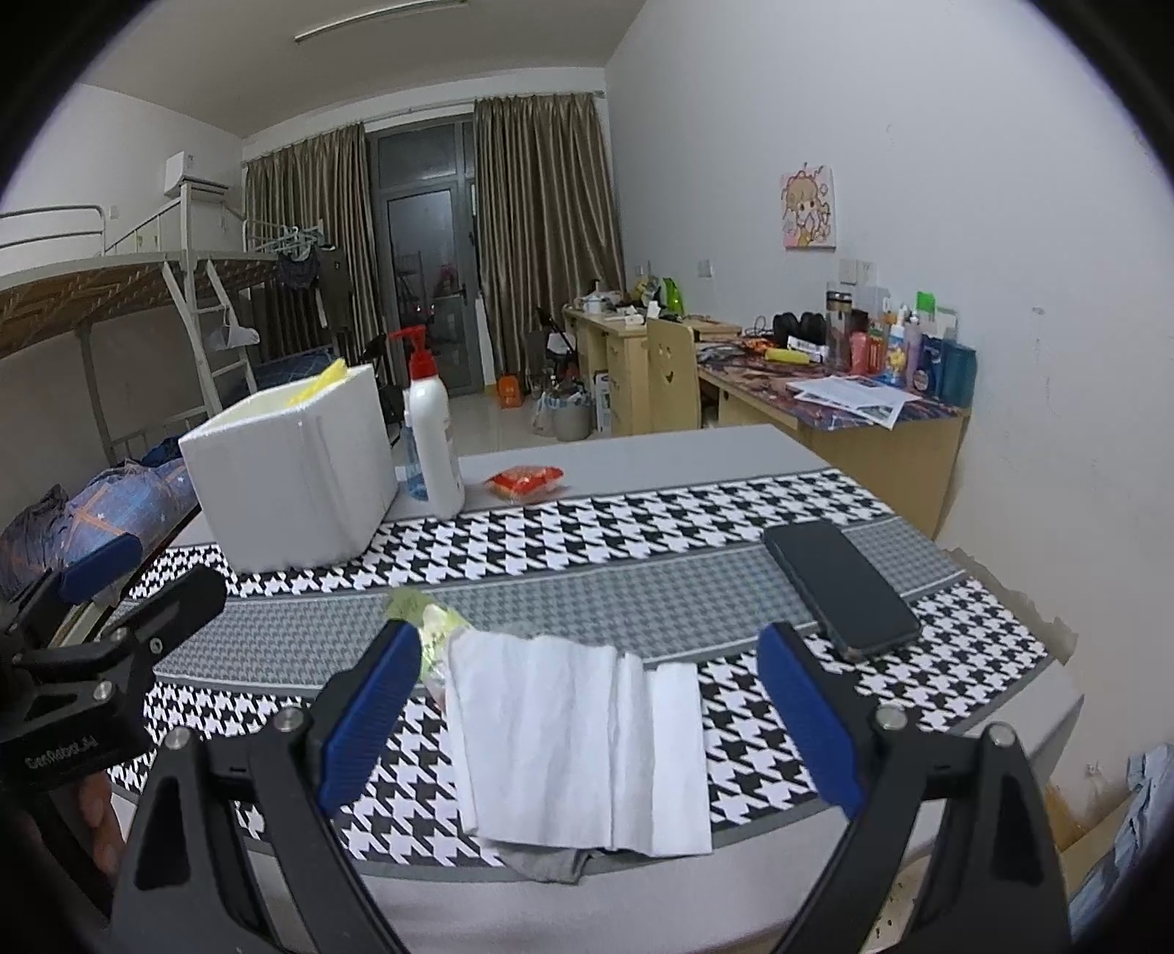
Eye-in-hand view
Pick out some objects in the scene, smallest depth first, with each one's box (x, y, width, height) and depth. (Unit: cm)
1. white cloth: [445, 629, 267, 227]; 19.5 cm
2. black smartphone: [763, 520, 157, 143]; 27.1 cm
3. green plastic packet: [384, 587, 86, 120]; 27.5 cm
4. white foam box: [180, 365, 218, 208]; 34.2 cm
5. white pump bottle: [391, 326, 74, 193]; 40.5 cm
6. red snack packet: [486, 466, 78, 37]; 47.7 cm
7. clear blue bottle: [402, 402, 26, 99]; 50.5 cm
8. cartoon girl picture: [782, 164, 53, 85]; 115.5 cm
9. yellow chair: [647, 319, 55, 114]; 123.7 cm
10. brown curtain: [245, 125, 139, 235]; 261.2 cm
11. brown curtain: [475, 94, 149, 281]; 328.9 cm

